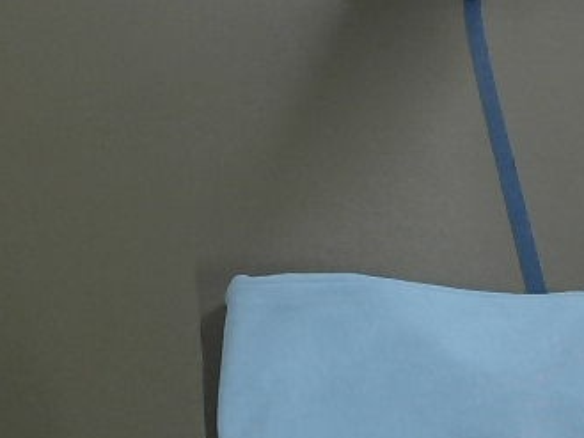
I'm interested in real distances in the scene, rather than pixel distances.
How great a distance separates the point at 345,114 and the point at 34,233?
0.512 feet

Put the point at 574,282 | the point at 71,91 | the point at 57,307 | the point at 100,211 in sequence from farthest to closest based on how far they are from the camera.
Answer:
the point at 574,282
the point at 71,91
the point at 100,211
the point at 57,307

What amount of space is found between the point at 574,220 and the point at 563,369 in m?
0.077

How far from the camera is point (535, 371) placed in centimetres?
35.5

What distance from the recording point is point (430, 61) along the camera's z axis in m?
0.426

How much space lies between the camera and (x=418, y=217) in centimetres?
37.7

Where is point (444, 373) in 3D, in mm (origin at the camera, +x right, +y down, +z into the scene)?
(62, 63, 342)

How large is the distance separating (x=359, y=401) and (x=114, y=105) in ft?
0.537

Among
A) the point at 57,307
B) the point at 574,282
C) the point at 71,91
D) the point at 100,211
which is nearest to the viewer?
the point at 57,307

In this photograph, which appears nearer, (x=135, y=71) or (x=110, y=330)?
(x=110, y=330)

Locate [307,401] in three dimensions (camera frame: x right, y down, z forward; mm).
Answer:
(6, 71, 317)

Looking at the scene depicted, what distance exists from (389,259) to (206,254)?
0.264 feet

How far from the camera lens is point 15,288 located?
305 millimetres

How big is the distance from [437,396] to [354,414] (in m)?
0.038

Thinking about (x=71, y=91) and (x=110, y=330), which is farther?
(x=71, y=91)

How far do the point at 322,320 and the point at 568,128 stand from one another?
177 mm

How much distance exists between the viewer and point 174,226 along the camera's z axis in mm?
339

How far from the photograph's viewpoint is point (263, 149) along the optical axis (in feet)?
1.218

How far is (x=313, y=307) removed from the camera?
0.337 meters

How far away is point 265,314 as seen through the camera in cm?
32.9

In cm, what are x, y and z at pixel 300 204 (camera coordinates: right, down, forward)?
(0.4, -0.6, 36.3)

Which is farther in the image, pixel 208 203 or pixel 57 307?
pixel 208 203

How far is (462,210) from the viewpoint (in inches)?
15.21
